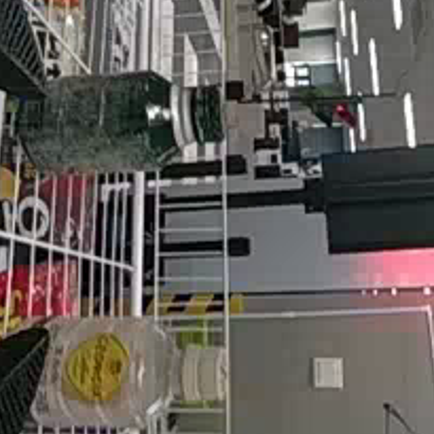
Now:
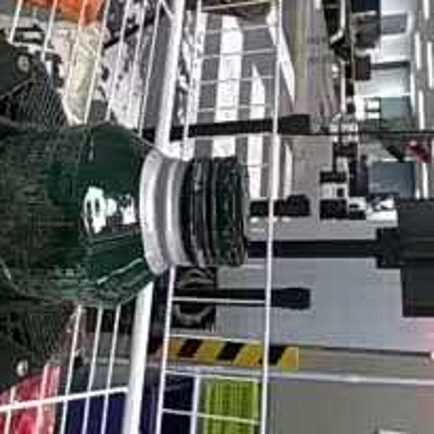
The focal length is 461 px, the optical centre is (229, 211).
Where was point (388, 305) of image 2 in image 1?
[317, 247]
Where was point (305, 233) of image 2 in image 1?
[244, 187]
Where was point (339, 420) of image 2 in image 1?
[280, 352]
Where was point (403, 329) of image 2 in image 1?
[333, 269]
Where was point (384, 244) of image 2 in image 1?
[310, 192]
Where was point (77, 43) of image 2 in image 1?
[68, 23]
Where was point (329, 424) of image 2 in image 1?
[271, 357]
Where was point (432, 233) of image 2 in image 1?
[351, 180]
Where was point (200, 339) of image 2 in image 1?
[151, 294]
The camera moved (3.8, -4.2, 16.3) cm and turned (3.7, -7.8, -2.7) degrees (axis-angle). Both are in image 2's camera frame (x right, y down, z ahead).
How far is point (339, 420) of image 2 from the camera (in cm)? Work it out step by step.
Same point in image 1: (280, 352)
Lens distortion: small
With the camera's turn undone = (280, 352) rotated by (-3.7, 7.8, 2.7) degrees = (339, 393)
Parallax in y = 393 - 420 = -27 px
Pixels from centre = 393 - 211 = 182 px
Depth = (focal length · move down - pixels from centre · move ahead) / parallax = (461 · (-4.2) - 182 · 16.3) / (-27) = (-1936.2 - 2966.6) / (-27) = -4902.8 / (-27) = 181.6 cm
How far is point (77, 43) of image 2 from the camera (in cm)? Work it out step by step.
Same point in image 1: (68, 23)
Lens distortion: small
With the camera's turn undone = (68, 23) rotated by (-3.7, 7.8, 2.7) degrees = (146, 57)
Parallax in x = 146 - 77 = 69 px
Pixels from centre = 146 - 229 = -83 px
Depth = (focal length · move right - pixels from centre · move ahead) / parallax = (461 · 3.8 - (-83) · 16.3) / 69 = (1751.8 - (-1352.9)) / 69 = 3104.7 / 69 = 45.0 cm
